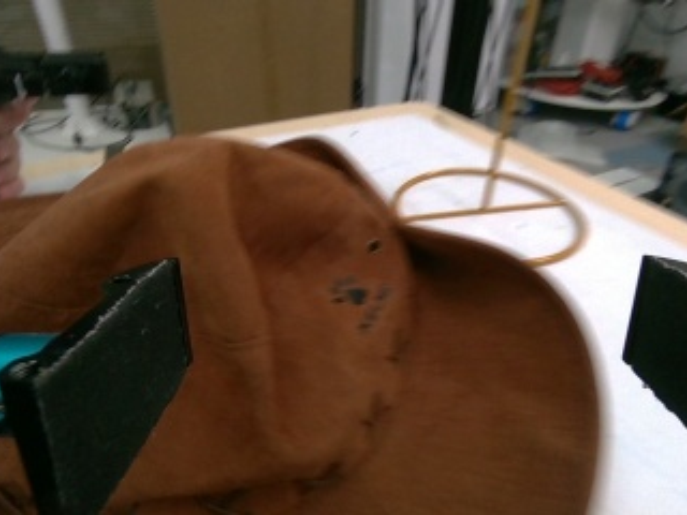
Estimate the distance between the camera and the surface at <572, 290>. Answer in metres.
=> 0.319
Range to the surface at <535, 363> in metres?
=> 0.211
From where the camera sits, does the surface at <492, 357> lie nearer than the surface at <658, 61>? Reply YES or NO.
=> YES
